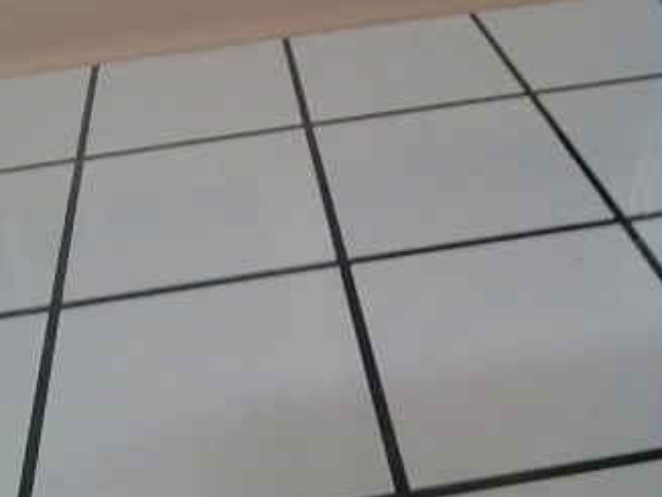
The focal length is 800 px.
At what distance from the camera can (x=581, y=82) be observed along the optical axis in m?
0.373

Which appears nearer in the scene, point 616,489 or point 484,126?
point 616,489

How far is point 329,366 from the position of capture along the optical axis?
0.240 metres

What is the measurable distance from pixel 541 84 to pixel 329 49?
110 millimetres

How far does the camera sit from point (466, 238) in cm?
28.6

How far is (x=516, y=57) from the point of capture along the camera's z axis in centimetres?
39.9

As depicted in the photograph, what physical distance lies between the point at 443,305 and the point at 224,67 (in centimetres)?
21.0

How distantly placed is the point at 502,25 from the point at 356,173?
15.5 centimetres

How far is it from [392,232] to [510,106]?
10.4 centimetres

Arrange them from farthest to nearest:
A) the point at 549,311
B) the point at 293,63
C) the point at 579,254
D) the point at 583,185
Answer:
the point at 293,63 → the point at 583,185 → the point at 579,254 → the point at 549,311

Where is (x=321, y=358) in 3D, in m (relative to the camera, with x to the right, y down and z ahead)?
(-0.003, 0.034, 0.243)

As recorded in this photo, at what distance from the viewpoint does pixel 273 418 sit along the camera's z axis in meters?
0.224

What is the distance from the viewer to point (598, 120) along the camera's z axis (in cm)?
34.5

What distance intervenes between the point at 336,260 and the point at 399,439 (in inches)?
3.28

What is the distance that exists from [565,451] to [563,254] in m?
0.086

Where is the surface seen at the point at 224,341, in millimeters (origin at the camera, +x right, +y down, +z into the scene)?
(-34, 30, 252)

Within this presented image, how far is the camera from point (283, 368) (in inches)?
9.47

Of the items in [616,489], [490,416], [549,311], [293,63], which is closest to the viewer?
[616,489]

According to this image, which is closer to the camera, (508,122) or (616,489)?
(616,489)

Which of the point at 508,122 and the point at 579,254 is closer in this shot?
the point at 579,254

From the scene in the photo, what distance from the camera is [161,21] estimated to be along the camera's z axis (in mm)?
448

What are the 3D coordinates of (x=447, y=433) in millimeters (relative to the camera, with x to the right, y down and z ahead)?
(32, 50, 215)

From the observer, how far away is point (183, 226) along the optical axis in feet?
1.001
